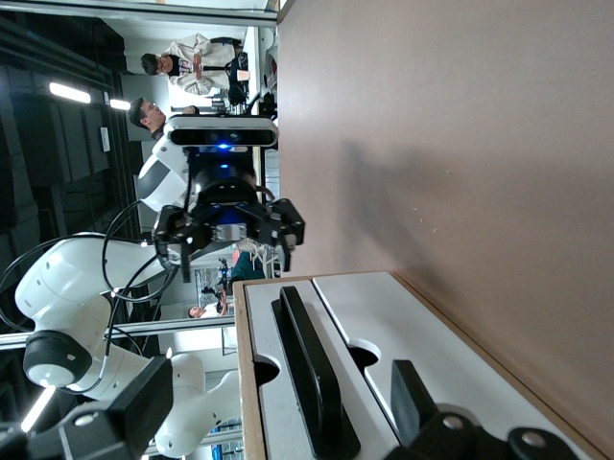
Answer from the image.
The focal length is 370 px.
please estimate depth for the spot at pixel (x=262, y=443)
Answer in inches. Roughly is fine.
9 in, roughly.
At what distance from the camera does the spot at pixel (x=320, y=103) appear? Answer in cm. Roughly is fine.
It's roughly 80 cm from the lens.
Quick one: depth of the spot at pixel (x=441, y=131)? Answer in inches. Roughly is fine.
14 in from the camera.
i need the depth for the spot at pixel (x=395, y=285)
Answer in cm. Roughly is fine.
I'd say 44 cm.
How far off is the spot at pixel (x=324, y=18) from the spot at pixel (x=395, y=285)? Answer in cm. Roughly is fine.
That's roughly 58 cm.
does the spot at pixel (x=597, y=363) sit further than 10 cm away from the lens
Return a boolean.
True
